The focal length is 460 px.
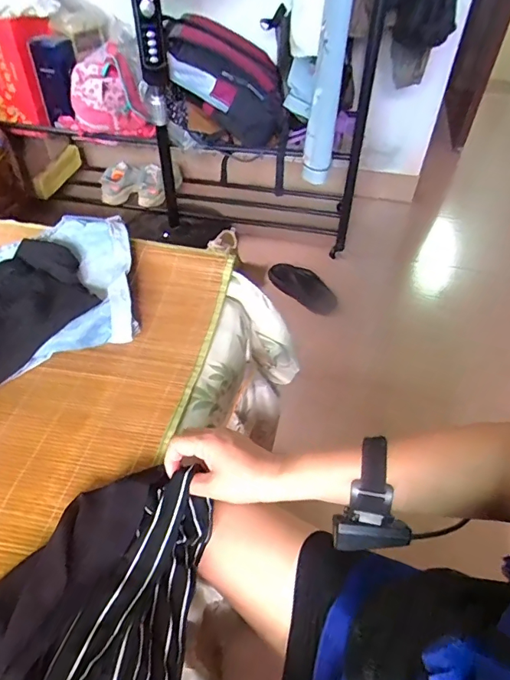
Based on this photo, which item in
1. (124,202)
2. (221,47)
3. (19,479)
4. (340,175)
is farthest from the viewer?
(340,175)

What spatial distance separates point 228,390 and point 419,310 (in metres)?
1.42

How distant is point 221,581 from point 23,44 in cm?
163.6

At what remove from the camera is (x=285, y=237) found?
67.18 inches

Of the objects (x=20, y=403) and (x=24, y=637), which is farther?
(x=20, y=403)

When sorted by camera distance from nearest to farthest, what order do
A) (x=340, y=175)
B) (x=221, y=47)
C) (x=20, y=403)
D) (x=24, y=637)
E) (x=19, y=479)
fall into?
(x=24, y=637) < (x=19, y=479) < (x=20, y=403) < (x=221, y=47) < (x=340, y=175)

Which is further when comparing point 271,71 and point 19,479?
point 271,71

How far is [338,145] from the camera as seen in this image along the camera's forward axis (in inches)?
58.39

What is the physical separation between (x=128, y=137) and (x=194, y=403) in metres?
1.27

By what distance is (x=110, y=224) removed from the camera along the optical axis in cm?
72.7

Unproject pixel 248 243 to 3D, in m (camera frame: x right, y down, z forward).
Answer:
(-0.024, -0.334, 1.622)

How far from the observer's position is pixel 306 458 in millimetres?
422

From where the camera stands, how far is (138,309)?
0.67 meters

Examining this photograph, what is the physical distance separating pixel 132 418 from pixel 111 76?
124.7 centimetres

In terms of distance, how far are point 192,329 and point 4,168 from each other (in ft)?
4.11

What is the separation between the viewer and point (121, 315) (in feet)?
1.98

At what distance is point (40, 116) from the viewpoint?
1.56 metres

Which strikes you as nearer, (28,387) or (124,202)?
(28,387)

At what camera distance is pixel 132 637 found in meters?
0.36

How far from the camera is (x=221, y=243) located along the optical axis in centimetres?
145.9

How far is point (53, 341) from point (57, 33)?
1375mm

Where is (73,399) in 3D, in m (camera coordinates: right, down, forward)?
(-0.224, 0.074, 0.557)

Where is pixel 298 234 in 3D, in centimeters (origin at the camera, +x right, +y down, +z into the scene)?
(15.9, -38.4, 172.0)
